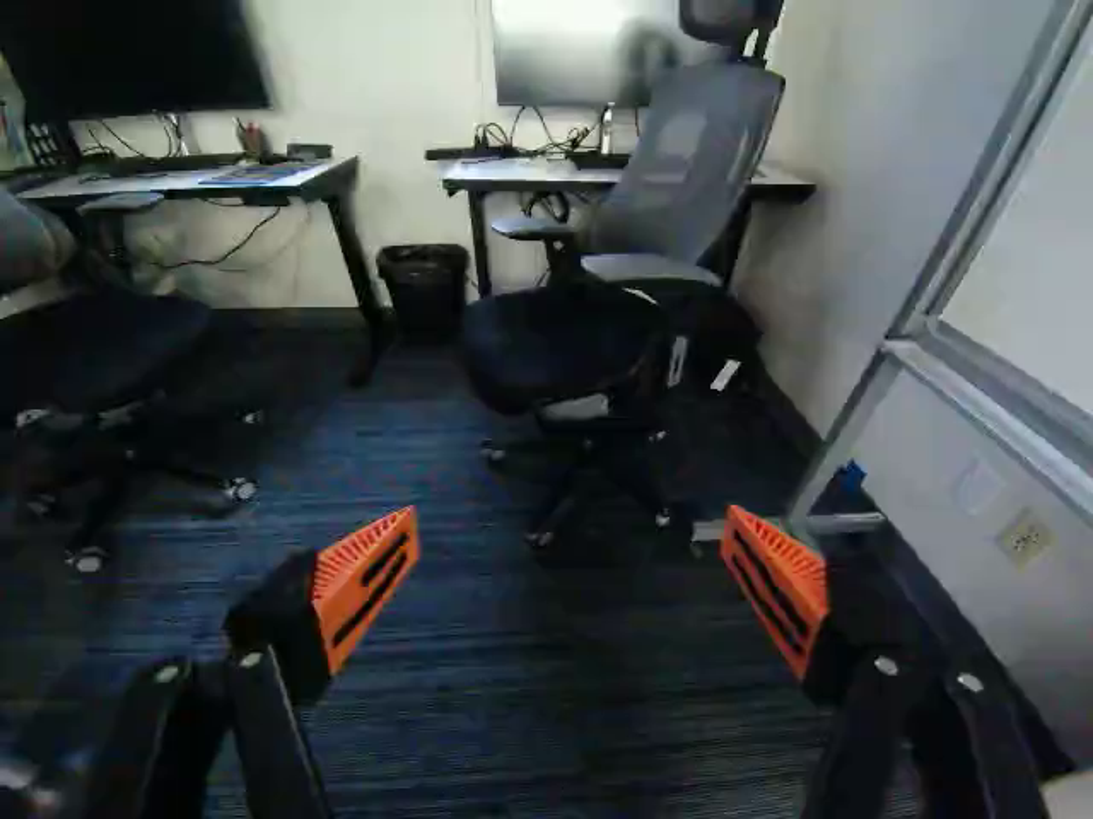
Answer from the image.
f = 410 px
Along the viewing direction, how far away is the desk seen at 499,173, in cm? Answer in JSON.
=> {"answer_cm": 136.4}
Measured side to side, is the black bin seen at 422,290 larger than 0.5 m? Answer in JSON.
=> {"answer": false}
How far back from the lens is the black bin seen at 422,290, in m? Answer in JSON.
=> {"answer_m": 1.830}
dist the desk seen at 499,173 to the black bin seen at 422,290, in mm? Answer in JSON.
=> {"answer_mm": 670}
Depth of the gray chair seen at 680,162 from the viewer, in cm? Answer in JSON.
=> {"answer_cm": 86.5}
